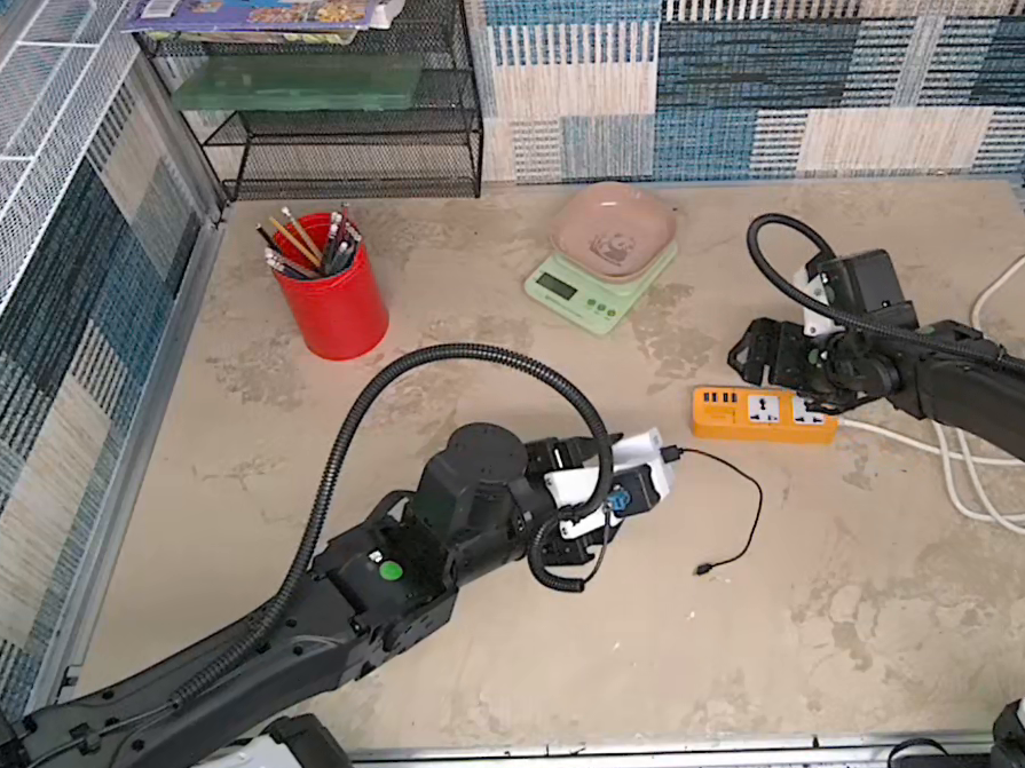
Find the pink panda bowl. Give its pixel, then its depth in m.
(613, 230), 1.124 m
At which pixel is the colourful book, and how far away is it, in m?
(292, 2), 0.831 m
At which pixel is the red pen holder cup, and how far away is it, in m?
(322, 267), 1.002 m
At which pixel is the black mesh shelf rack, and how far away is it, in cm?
(351, 66), 107.3 cm
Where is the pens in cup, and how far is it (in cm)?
(305, 244), 99.7 cm
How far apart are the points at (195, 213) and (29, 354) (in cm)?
40.7
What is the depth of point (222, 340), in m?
1.09
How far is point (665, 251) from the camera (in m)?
1.10
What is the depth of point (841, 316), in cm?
77.9
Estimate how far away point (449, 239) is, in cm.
117.8
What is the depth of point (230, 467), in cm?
97.1
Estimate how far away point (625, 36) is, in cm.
108.9
